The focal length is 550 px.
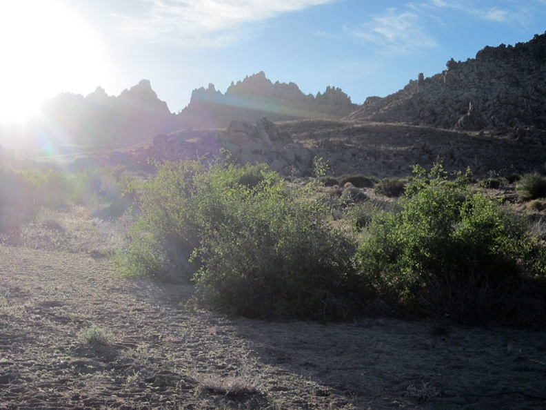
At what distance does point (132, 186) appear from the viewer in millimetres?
21156

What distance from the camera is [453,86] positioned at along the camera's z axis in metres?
64.3

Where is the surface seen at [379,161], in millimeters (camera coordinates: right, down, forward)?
(8755, -3542, 45156)

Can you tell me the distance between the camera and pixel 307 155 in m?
44.6

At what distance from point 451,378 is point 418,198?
450 centimetres

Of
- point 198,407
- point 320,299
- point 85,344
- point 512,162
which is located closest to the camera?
point 198,407

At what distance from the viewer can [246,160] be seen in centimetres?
4269

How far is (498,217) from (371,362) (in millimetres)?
4336

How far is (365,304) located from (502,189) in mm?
20964

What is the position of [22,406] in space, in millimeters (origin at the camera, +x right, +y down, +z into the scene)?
(-2259, 1818, 4953)

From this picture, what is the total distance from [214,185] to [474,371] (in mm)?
7628

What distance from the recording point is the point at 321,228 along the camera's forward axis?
972 centimetres

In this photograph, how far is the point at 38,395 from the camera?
5.22 meters

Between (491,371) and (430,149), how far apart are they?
4250 centimetres

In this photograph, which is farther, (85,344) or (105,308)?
(105,308)

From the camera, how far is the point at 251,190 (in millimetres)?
11516

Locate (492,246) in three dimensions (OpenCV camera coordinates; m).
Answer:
(3.67, 0.68, 9.17)

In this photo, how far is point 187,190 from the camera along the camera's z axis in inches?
537

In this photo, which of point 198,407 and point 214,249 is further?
point 214,249

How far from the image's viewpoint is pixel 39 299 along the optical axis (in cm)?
927

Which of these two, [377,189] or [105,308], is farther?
[377,189]

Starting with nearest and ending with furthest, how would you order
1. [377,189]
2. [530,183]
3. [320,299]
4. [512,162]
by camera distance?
[320,299], [530,183], [377,189], [512,162]

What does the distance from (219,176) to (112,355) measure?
25.1 ft
